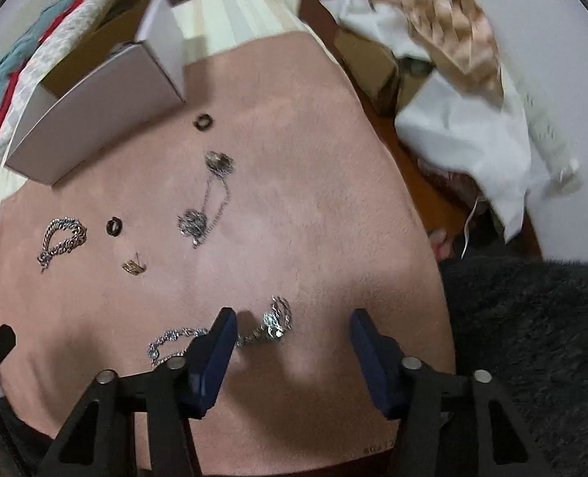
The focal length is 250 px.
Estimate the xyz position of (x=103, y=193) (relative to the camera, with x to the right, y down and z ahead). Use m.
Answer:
(-0.153, -0.038, 0.159)

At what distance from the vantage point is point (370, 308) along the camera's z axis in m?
0.128

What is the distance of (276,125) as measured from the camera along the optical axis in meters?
0.155

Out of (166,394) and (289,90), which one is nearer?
(166,394)

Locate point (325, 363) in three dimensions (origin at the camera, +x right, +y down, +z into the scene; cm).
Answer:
(1.7, 6.7, 12.4)

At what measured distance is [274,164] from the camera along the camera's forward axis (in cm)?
14.9

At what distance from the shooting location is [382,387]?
70 mm

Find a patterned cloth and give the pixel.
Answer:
[54, 58]

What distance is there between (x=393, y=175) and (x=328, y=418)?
0.150m

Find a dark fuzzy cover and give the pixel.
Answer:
(540,340)

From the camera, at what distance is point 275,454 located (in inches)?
4.42

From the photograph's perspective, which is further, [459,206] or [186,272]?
[459,206]

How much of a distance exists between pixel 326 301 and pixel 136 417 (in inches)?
6.38

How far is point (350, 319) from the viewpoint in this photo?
0.117m

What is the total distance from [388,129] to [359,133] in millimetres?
579

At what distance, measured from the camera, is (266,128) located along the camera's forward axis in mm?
155

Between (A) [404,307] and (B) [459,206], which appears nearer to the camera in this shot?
(A) [404,307]

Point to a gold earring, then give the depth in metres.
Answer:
(133,267), 0.142 metres

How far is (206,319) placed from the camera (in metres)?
0.133

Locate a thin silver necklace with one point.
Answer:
(270, 322)

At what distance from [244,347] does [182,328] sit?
4.0 cm
